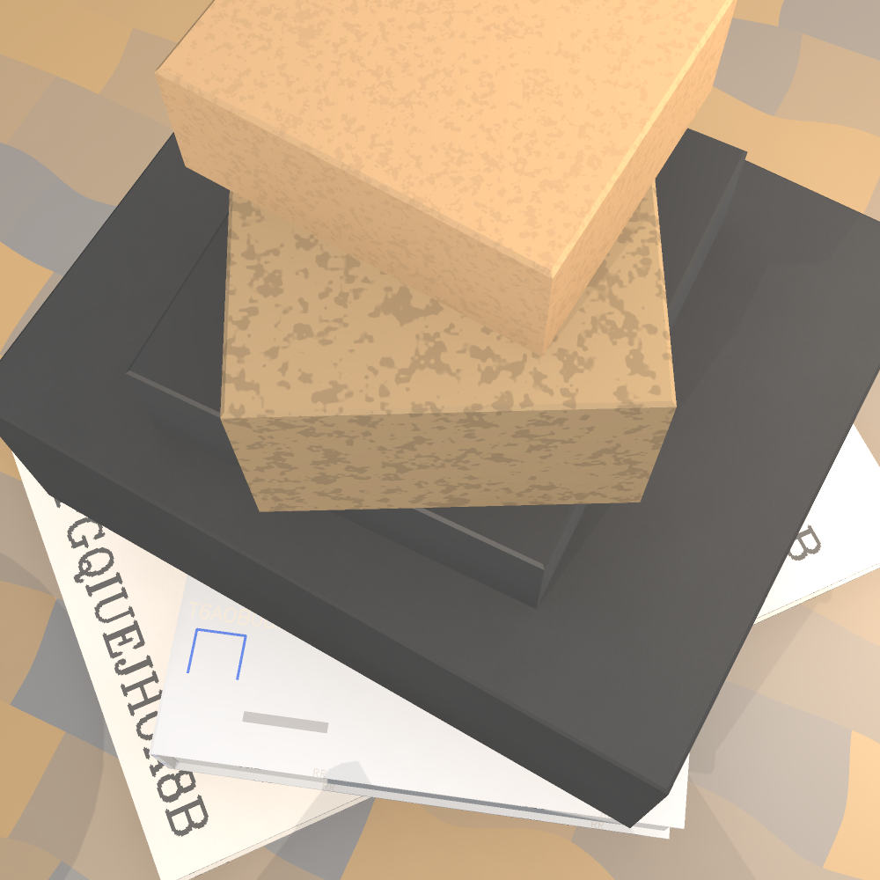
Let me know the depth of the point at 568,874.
15.3 in
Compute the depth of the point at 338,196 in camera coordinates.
8.9 in
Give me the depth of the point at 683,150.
12.2 in
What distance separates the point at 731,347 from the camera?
12.9 in
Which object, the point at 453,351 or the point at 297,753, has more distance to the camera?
the point at 297,753
